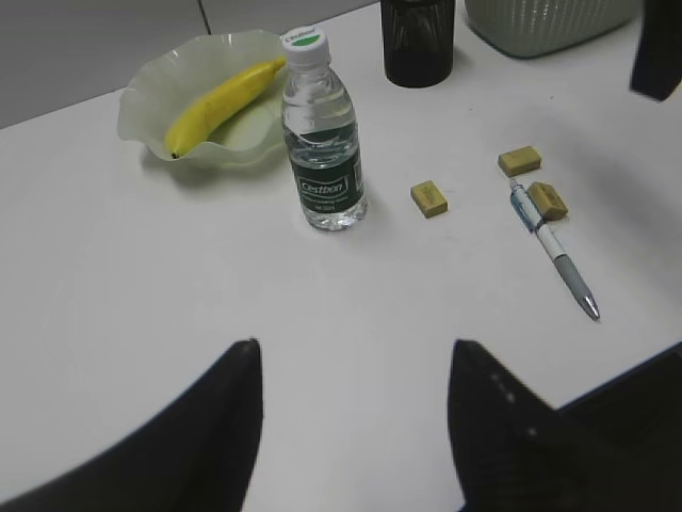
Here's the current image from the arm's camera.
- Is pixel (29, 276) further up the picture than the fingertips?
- Yes
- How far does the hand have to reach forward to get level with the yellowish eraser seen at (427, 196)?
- 347 mm
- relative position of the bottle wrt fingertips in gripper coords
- 21 mm to the left; 22 mm up; 287 mm forward
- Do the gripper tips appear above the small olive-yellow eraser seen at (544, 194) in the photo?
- No
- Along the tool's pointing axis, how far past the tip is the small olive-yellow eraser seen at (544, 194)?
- 328 mm
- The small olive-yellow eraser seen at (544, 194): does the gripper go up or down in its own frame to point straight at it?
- Down
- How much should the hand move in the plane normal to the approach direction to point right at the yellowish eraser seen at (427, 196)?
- 72 mm to the right; 57 mm down
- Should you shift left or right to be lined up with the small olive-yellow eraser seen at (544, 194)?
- Right
